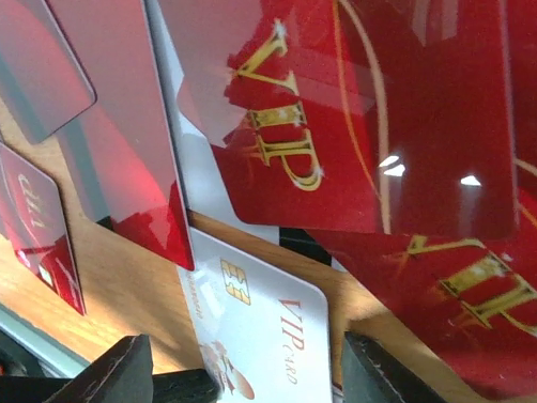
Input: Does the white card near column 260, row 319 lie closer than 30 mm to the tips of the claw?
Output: Yes
